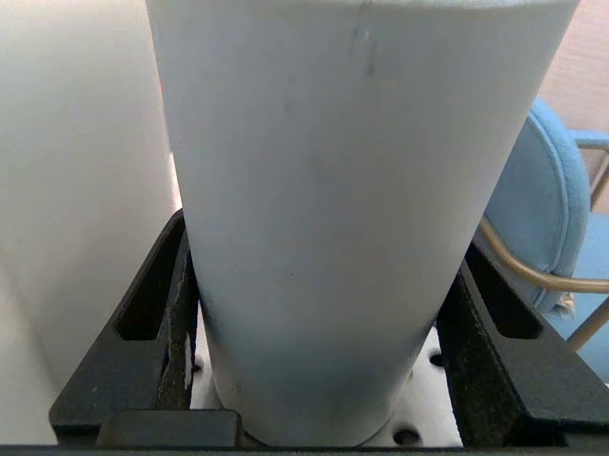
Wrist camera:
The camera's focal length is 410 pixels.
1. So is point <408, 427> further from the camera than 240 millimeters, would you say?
no
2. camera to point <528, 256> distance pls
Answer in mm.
Somewhere near 568 millimeters.
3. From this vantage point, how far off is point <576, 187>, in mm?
The depth is 485 millimeters.
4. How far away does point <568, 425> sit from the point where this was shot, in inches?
2.9 inches.
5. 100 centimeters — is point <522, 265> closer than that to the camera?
yes
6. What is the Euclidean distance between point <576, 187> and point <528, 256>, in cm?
roughly 11.8 centimeters
